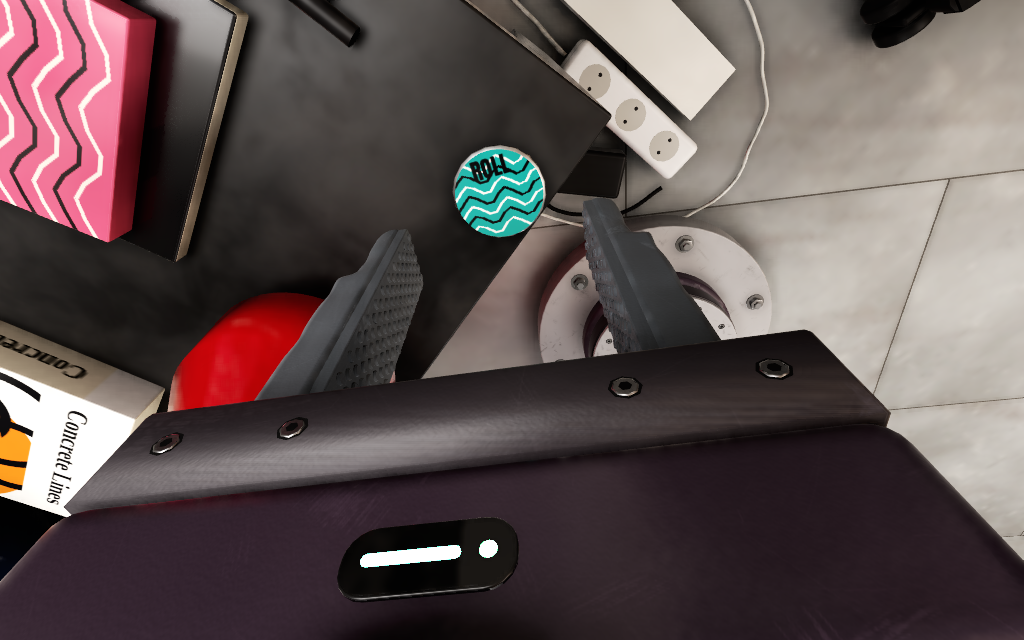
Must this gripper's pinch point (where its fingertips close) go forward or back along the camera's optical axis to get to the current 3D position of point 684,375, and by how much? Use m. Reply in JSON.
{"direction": "back", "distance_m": 0.114}

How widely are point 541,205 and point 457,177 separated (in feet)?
0.134

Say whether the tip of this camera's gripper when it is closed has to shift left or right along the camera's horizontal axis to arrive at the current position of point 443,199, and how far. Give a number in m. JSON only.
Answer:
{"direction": "left", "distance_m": 0.028}

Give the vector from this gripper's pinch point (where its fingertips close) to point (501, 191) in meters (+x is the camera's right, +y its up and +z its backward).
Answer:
(0.000, 0.030, -0.038)

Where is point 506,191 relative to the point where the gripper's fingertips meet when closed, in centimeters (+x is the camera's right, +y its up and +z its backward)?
(0.2, 3.0, -3.8)

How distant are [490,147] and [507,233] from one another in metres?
0.040

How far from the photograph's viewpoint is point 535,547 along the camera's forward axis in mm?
50

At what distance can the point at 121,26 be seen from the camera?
0.554ft

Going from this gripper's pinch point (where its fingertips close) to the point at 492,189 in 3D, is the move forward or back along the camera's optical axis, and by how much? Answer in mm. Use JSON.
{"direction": "forward", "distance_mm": 38}

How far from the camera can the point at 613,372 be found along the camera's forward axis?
0.238 feet

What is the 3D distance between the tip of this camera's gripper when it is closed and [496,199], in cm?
4.9

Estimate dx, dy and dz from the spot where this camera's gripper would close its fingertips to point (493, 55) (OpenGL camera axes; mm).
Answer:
(-3, 80, -14)

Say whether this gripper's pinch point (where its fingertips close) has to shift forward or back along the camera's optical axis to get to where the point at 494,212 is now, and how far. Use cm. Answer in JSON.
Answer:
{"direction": "forward", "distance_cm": 4.4}

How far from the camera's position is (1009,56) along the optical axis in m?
0.594

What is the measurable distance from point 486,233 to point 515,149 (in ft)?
0.135

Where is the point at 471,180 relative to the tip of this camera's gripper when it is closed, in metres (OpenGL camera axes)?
(-0.014, 0.035, -0.036)

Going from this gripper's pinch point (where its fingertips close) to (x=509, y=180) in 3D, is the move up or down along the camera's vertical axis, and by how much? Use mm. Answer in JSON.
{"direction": "up", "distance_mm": 35}

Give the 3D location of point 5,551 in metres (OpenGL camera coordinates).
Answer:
(-0.317, -0.145, -0.301)

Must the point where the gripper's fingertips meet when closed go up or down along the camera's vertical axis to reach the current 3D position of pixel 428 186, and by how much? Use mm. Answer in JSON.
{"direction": "up", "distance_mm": 34}

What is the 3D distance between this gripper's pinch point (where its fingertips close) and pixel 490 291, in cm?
58.4
